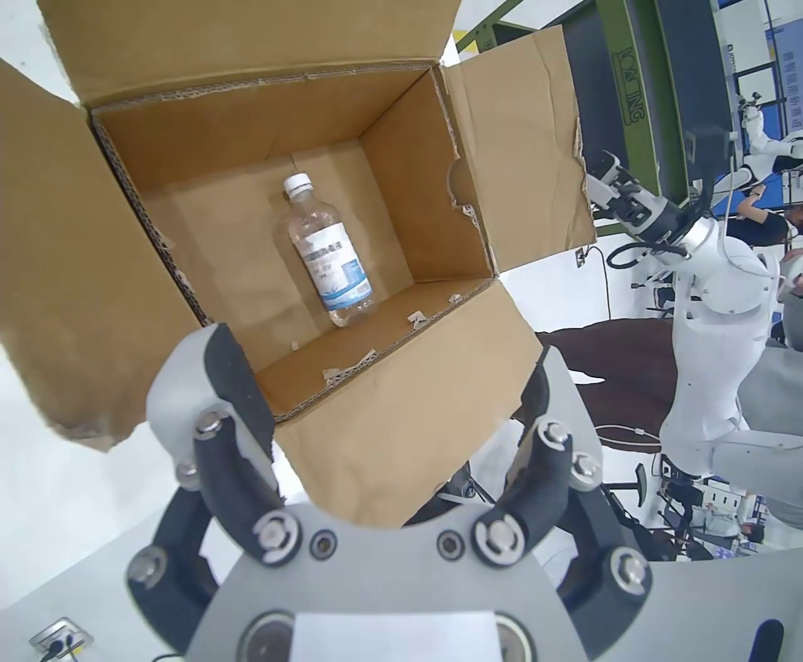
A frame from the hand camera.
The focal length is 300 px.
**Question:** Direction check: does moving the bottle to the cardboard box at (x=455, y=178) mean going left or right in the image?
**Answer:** right

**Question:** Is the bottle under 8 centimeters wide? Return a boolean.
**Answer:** true

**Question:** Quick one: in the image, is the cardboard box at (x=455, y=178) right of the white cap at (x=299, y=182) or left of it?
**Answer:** right

